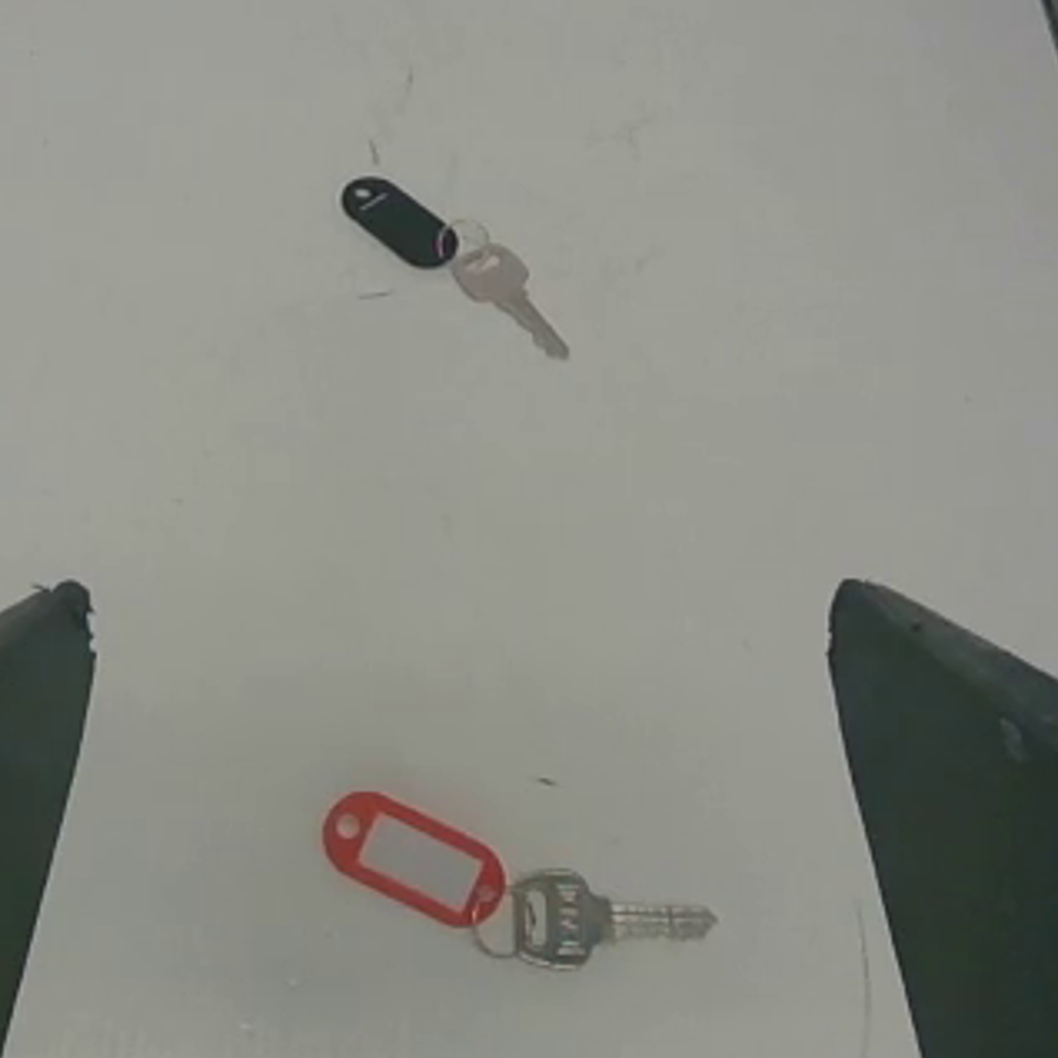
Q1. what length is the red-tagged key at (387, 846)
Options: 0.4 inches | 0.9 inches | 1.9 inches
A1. 1.9 inches

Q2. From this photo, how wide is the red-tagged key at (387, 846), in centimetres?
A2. 2.1 centimetres

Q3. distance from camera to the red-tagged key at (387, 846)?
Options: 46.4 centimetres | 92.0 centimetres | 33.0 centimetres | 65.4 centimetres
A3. 33.0 centimetres

